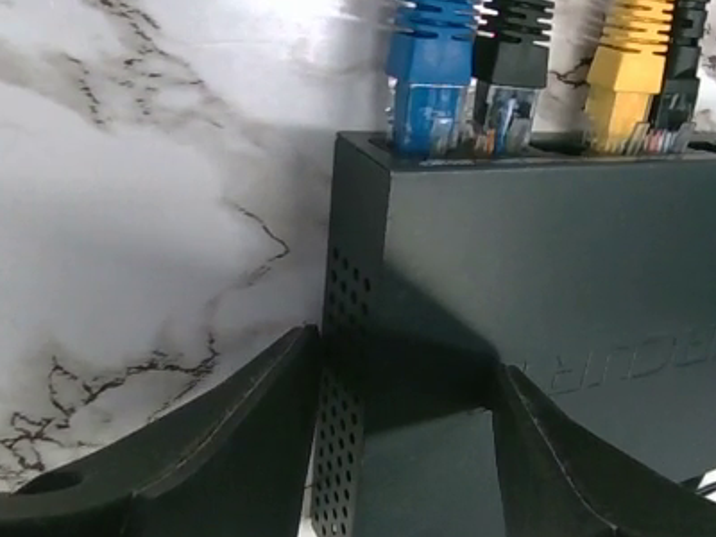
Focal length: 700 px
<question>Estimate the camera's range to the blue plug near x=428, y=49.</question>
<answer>around 119 mm</answer>
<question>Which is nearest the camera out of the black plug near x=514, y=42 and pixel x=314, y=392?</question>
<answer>the black plug near x=514, y=42</answer>
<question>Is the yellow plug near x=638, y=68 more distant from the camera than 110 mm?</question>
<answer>yes</answer>
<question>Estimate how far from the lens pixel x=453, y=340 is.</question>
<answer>around 137 mm</answer>
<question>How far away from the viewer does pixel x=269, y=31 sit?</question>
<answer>around 124 mm</answer>
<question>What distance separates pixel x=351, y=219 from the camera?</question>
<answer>around 133 mm</answer>
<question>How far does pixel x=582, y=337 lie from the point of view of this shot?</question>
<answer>around 152 mm</answer>
